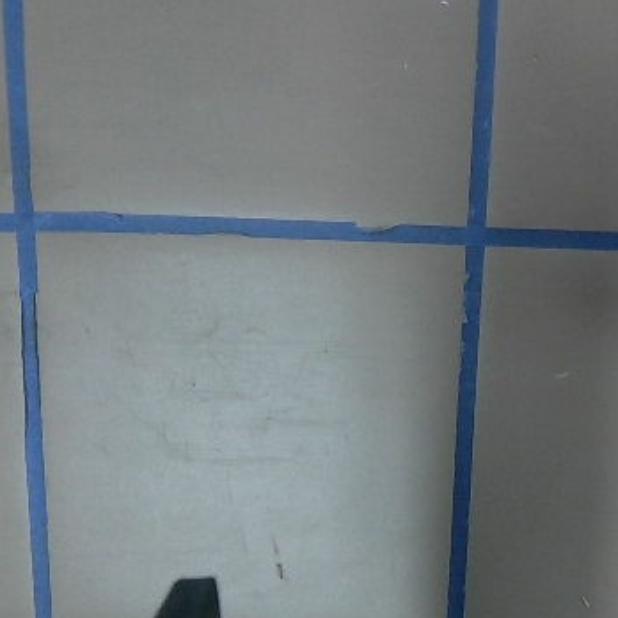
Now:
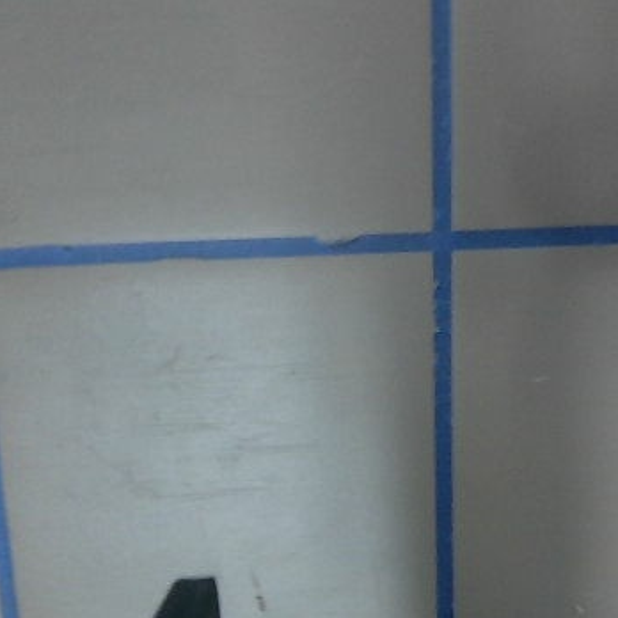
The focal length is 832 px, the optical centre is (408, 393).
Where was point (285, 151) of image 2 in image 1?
[333, 138]
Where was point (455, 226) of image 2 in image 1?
[489, 223]
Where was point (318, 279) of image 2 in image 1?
[356, 263]
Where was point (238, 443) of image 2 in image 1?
[268, 414]
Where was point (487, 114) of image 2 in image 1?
[530, 115]
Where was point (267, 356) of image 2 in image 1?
[302, 333]
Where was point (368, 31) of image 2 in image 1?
[422, 28]
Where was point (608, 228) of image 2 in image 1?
out of view
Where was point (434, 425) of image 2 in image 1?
[456, 411]
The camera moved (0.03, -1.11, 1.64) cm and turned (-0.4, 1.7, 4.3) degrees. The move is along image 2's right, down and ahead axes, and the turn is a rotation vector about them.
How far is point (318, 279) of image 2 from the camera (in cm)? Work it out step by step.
Match in image 1: (356, 263)
Lens distortion: small
Without the rotation = (356, 263) rotated by (0.4, -1.7, -4.3) degrees = (321, 262)
Shift in y = 262 − 279 = -17 px
Pixels from centre = 262 − 393 = -131 px
Depth = (focal length × move down − pixels from centre × move ahead) ÷ shift = (832 × (-1.11) − (-131) × 1.64) ÷ (-17) = (-923.52 − (-214.84)) ÷ (-17) = -708.68 ÷ (-17) = 41.7 cm
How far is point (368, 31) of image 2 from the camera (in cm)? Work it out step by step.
Match in image 1: (422, 28)
Lens distortion: small
Without the rotation = (422, 28) rotated by (0.4, -1.7, -4.3) degrees = (370, 22)
Shift in y = 22 − 31 = -9 px, too small to triangulate
Estimated depth ≈ 39.9 cm
